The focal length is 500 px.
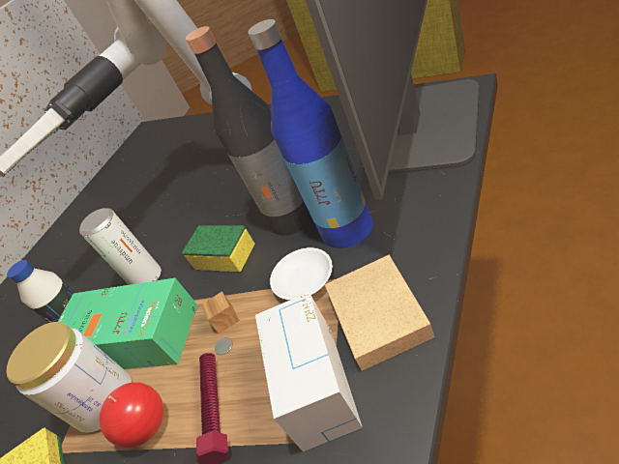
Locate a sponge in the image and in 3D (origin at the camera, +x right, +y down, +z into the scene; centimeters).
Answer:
[219,248], at (-12.8, 2.4, 70.4)

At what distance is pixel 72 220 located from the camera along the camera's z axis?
3.270 ft

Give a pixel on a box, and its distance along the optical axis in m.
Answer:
(305, 374), 0.466 m

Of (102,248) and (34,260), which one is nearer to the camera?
(102,248)

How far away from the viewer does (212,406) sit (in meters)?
0.546

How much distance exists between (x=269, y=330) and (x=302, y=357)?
0.055 metres

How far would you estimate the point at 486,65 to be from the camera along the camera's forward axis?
7.328 feet

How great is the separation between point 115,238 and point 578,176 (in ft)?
4.813

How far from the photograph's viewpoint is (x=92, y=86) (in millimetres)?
698

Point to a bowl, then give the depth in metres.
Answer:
(301,273), 0.666 metres

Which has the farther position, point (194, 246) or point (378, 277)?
point (194, 246)

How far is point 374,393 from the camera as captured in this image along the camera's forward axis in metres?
0.514

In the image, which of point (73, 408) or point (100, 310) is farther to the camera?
point (100, 310)

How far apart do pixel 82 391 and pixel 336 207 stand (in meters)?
0.364

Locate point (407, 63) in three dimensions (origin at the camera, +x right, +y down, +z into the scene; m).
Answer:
(0.140, -0.241, 0.707)

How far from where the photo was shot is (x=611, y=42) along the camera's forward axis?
2.031m

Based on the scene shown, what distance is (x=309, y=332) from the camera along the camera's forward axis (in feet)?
1.636

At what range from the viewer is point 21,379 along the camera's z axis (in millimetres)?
528

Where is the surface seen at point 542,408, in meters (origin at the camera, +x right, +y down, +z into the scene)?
(0.541, 0.411, 1.152)

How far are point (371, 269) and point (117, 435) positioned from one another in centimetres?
33.6

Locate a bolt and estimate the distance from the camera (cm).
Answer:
(211,437), 50.8 cm
